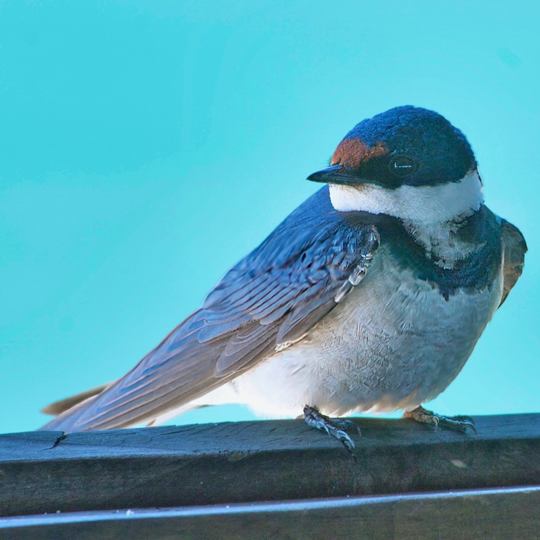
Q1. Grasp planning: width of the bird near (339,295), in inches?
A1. 2.6

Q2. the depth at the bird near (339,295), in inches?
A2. 13.1

